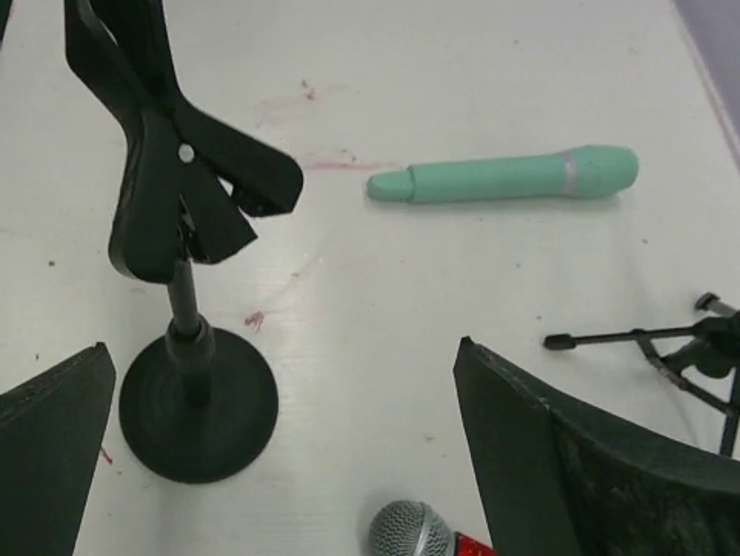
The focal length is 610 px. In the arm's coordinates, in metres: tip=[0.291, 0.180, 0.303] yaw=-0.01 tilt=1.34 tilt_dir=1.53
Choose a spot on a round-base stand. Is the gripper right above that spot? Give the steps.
Round-base stand: at (196, 444)
Spot straight below the gripper: (237, 504)
Offset right in the image ≈ -0.029 m
Offset up in the image ≈ 0.037 m
Image right, in the arm's axes = (cos(yaw), sin(yaw)) = (cos(-0.01), sin(-0.01)) = (1.000, -0.010)
Image up, in the arm's axes = (-sin(yaw), cos(yaw)) = (0.010, 1.000)
Move = offset right × image right + offset up × image up = -0.029 × (1.000, -0.010) + 0.037 × (0.010, 1.000) = (-0.029, 0.037) m
New position = tip + move = (0.291, 0.180) + (-0.029, 0.037) = (0.262, 0.217) m
Distance to move = √((-0.029)² + 0.037²) = 0.047 m
Lined up (within 0.02 m)? 0.047 ≥ 0.02, so no
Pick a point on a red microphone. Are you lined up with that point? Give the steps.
Red microphone: at (414, 547)
Spot straight below the gripper: (237, 504)
Offset right in the image ≈ 0.103 m
Offset up in the image ≈ -0.030 m
Image right, in the arm's axes = (cos(yaw), sin(yaw)) = (cos(-0.01), sin(-0.01)) = (1.000, -0.010)
Image up, in the arm's axes = (-sin(yaw), cos(yaw)) = (0.010, 1.000)
Move = offset right × image right + offset up × image up = 0.103 × (1.000, -0.010) + (-0.030) × (0.010, 1.000) = (0.103, -0.031) m
New position = tip + move = (0.291, 0.180) + (0.103, -0.031) = (0.394, 0.149) m
Distance to move = √(0.103² + (-0.031)²) = 0.108 m
Lined up (within 0.02 m)? 0.108 ≥ 0.02, so no
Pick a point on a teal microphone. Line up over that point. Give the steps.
Teal microphone: at (588, 171)
Spot straight below the gripper: (237, 504)
Offset right in the image ≈ 0.281 m
Offset up in the image ≈ 0.262 m
Image right, in the arm's axes = (cos(yaw), sin(yaw)) = (cos(-0.01), sin(-0.01)) = (1.000, -0.010)
Image up, in the arm's axes = (-sin(yaw), cos(yaw)) = (0.010, 1.000)
Move = offset right × image right + offset up × image up = 0.281 × (1.000, -0.010) + 0.262 × (0.010, 1.000) = (0.284, 0.259) m
New position = tip + move = (0.291, 0.180) + (0.284, 0.259) = (0.575, 0.439) m
Distance to move = √(0.284² + 0.259²) = 0.384 m
Already lined up (within 0.02 m)? 0.384 ≥ 0.02, so no
